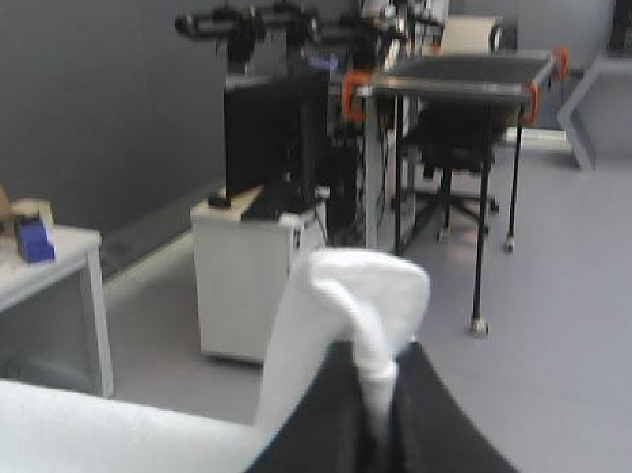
Input: please estimate depth for point (133, 77)
A) 148 centimeters
B) 311 centimeters
Output: B)
Input: With point (35, 113) as zero, what's the depth of point (521, 277)?
A) 54 centimeters
B) 111 centimeters
Output: A)
Input: Who's closer to the camera, point (624, 194) or point (56, 353)?
A) point (624, 194)
B) point (56, 353)
Output: B)
